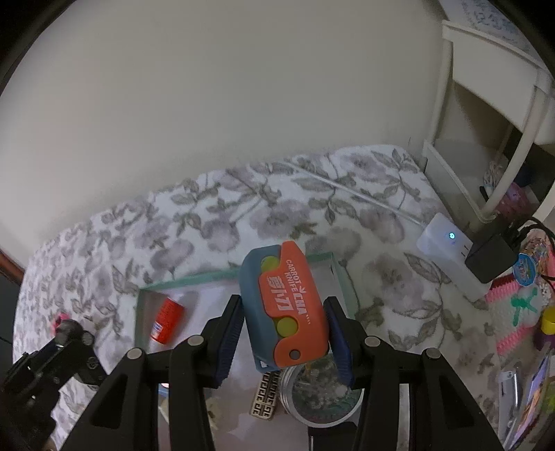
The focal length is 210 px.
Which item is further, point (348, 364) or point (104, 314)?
point (104, 314)

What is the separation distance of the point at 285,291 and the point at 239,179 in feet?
0.87

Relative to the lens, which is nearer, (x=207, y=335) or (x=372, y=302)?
(x=207, y=335)

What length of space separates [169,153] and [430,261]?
438 millimetres

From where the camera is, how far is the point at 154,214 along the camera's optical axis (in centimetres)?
31.9

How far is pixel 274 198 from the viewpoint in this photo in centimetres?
29.5

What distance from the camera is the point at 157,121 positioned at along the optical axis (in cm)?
27.1

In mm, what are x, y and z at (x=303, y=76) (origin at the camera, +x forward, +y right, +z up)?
(248, 33, 253)

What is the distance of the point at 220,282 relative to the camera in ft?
0.74

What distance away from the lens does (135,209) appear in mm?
339

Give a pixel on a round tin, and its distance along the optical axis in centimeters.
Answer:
(319, 396), 13.3 centimeters

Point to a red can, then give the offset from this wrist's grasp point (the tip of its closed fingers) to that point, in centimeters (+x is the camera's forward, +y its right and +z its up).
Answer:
[167, 320], offset (7.0, -12.5, -4.7)

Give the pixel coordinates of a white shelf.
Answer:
(492, 103)

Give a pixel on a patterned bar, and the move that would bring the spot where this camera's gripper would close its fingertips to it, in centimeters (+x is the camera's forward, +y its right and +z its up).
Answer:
(264,397), offset (2.4, -1.6, -9.8)

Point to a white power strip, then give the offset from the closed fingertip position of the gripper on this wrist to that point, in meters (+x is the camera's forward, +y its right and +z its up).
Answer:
(451,253), offset (0.057, 0.191, 0.027)

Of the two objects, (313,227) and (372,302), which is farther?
(313,227)

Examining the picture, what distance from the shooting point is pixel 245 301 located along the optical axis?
0.11 m

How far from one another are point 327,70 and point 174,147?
0.28 metres

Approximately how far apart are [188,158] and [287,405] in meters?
0.39

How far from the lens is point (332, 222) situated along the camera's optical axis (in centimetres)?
26.1

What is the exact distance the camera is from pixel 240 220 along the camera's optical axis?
0.926ft

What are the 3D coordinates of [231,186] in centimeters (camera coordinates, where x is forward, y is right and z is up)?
(32.1, -7.8, 9.0)
